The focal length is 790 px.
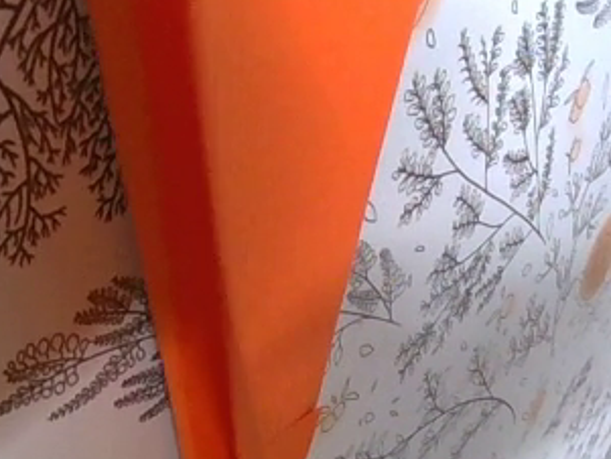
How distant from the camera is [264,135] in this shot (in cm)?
12.5

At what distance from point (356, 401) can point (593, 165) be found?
0.462 feet

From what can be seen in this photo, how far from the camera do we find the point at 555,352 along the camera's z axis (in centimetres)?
32.3

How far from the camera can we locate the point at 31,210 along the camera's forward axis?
98mm

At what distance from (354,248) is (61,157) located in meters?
0.07

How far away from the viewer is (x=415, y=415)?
222mm

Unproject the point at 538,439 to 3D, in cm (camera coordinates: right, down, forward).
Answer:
(10.5, 9.5, 35.2)

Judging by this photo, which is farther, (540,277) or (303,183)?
(540,277)

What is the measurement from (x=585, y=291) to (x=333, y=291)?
206 millimetres

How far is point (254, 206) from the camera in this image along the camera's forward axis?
0.13 meters

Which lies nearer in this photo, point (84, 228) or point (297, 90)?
point (84, 228)

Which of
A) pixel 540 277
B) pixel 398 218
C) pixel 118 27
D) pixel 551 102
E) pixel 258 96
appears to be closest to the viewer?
pixel 118 27

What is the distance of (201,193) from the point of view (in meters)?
0.12

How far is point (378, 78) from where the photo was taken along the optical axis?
0.489 feet

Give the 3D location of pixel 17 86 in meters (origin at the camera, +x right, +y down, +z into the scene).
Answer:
(-0.033, -0.016, 0.092)

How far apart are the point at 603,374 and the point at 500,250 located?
22.8 cm

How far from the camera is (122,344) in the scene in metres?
0.12

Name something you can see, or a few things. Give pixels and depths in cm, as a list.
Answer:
- paper plane [256,96]: 12.1 cm
